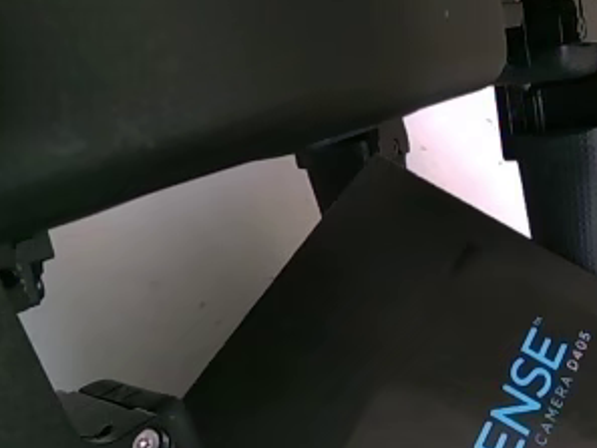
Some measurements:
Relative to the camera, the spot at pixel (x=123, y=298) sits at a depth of 7.9 in.
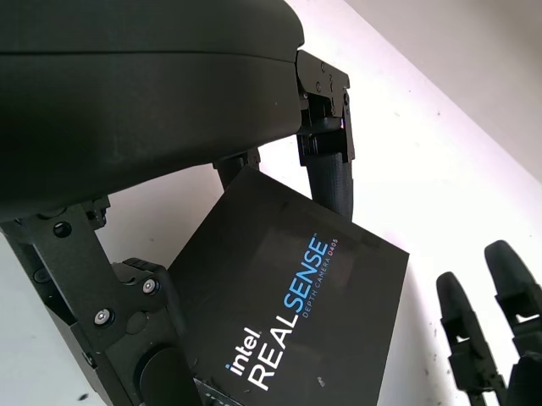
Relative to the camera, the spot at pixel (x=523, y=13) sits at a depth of 17.1 in.
